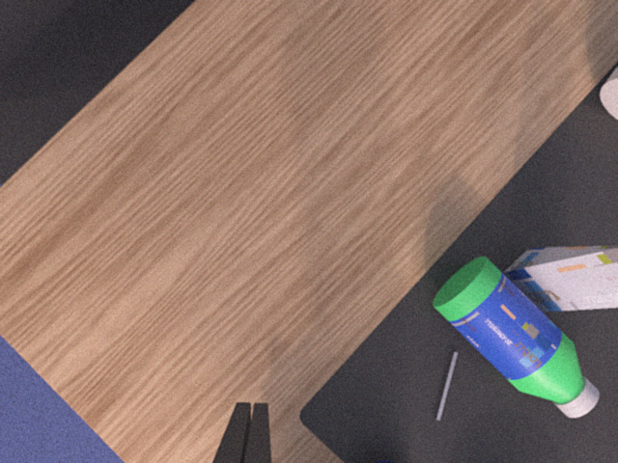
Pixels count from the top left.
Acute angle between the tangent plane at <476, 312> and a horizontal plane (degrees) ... 25 deg
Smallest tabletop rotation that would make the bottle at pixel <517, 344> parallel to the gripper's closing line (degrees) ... 43 deg
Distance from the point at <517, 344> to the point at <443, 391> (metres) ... 0.08m
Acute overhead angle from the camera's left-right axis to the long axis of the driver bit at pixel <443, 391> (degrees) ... 74 deg
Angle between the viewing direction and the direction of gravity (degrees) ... 3 deg
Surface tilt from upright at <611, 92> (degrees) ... 0 deg
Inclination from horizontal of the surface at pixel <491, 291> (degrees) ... 15 deg
